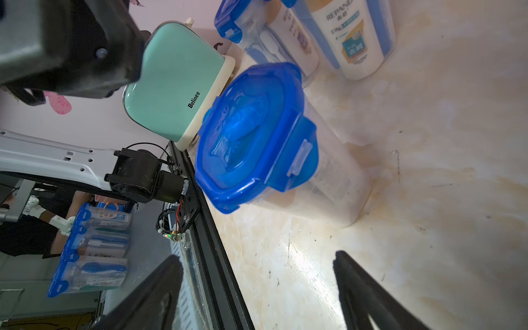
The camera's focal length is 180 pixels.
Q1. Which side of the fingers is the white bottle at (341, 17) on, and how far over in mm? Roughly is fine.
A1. right 76 millimetres

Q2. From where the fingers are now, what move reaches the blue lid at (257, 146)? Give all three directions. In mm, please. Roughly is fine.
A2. left 1 millimetre, up 51 millimetres, forward 25 millimetres

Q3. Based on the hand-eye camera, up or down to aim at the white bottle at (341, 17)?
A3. up

